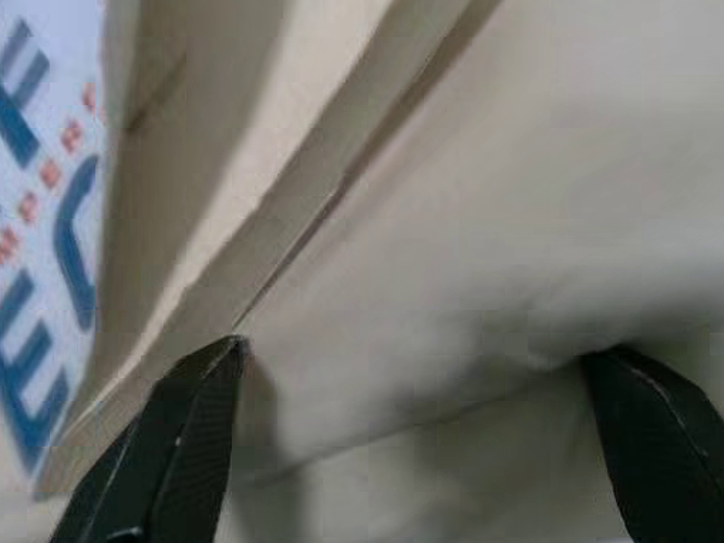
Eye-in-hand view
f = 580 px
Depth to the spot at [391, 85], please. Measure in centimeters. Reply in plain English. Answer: The distance from the camera to the spot at [391, 85] is 8.4 cm.
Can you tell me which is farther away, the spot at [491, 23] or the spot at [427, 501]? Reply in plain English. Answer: Of the spot at [491, 23] and the spot at [427, 501], the one with the larger depth is the spot at [427, 501].
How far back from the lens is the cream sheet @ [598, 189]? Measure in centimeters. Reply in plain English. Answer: The range from the camera to the cream sheet @ [598, 189] is 8.2 cm.
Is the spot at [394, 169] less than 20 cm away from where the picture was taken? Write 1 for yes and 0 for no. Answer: 1
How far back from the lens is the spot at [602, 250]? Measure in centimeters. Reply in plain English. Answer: From the viewpoint of this photo, the spot at [602, 250] is 8.3 cm away.
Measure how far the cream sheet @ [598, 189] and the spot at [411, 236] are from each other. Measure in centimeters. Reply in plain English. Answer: Straight-line distance, the cream sheet @ [598, 189] to the spot at [411, 236]: 2.8 cm.
